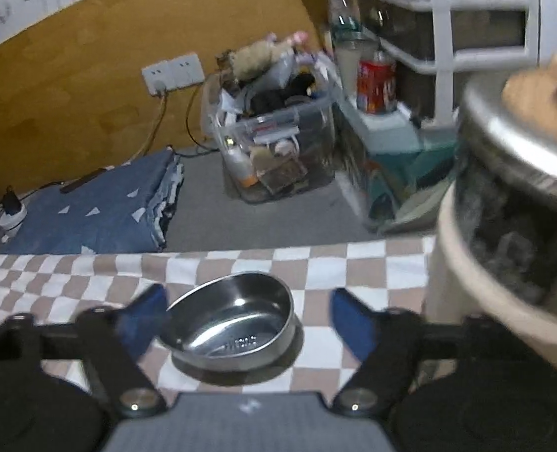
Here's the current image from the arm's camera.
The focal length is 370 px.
the spot at pixel (299, 354) z-depth (cm) = 29
farther from camera (the spot at pixel (476, 310) vs the spot at pixel (388, 118)) = spot at pixel (388, 118)
3D distance between the spot at pixel (511, 154) and the spot at pixel (302, 196) (cm) = 69
range offset the spot at pixel (292, 157) behind the spot at pixel (511, 154) (cm) = 64
point-to-point distance the spot at pixel (292, 157)–the spot at pixel (299, 354) (cm) = 51
the spot at pixel (336, 199) distance from the spot at pixel (388, 118) (cm) = 25
the spot at pixel (336, 199) range from camera (cm) = 75
distance from camera to the spot at pixel (302, 196) (cm) = 79
